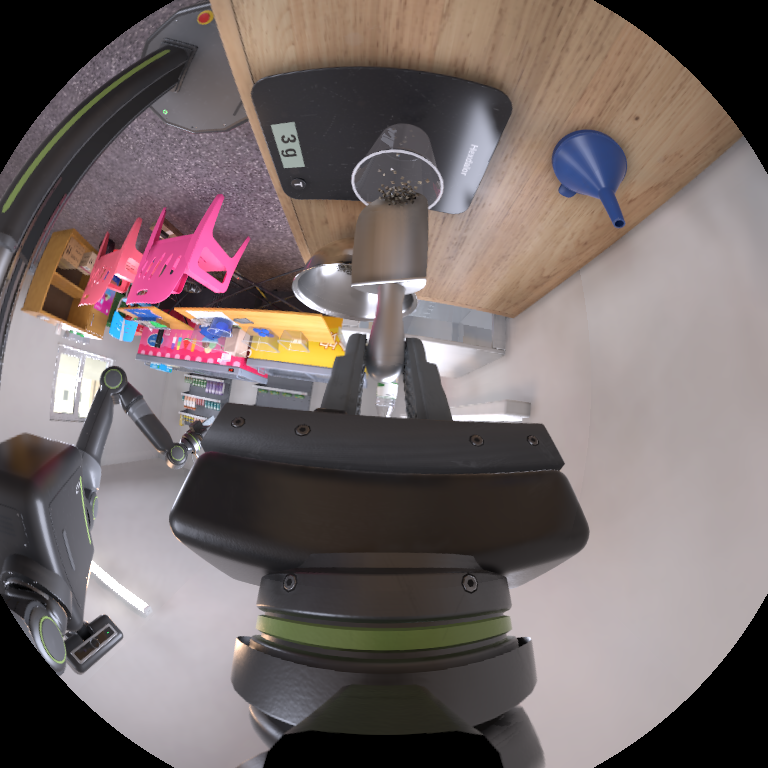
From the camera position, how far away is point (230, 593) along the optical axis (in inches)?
54.85

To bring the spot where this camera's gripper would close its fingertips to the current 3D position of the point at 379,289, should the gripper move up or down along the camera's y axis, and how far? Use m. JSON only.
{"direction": "up", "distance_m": 0.036}

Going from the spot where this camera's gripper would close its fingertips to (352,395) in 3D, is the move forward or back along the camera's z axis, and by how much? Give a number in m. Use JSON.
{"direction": "back", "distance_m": 0.056}

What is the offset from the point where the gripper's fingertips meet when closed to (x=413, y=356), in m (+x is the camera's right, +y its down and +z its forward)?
(0.015, 0.007, -0.025)

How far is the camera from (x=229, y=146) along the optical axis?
69.3 centimetres

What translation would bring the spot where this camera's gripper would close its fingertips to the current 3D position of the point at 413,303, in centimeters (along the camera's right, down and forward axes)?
(4.3, -9.9, 21.7)

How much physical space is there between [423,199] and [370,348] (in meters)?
0.12

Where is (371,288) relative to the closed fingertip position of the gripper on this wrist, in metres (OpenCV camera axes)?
(-0.008, -0.039, -0.004)

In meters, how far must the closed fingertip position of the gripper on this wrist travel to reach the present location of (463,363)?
0.61

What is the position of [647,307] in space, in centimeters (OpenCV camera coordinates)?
(30.7, -8.9, 18.7)

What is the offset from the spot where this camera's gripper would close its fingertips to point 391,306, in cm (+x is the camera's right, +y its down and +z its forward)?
(0.4, -2.3, -1.5)

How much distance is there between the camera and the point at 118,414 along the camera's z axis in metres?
2.94

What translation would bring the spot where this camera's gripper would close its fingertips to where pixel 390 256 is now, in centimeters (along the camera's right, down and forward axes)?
(0.4, -6.7, 0.7)

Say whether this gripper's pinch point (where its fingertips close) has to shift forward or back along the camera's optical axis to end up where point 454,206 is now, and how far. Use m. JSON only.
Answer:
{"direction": "forward", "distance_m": 0.084}

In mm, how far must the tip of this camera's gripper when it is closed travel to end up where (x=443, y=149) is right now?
202

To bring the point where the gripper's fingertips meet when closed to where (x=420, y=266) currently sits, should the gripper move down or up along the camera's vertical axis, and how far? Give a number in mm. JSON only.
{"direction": "up", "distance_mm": 53}

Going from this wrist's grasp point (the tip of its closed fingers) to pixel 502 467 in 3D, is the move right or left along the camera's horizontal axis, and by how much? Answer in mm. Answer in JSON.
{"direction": "right", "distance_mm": 32}

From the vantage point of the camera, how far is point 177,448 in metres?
0.56

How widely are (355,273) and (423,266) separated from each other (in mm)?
44

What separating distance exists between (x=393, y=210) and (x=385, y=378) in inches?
5.22
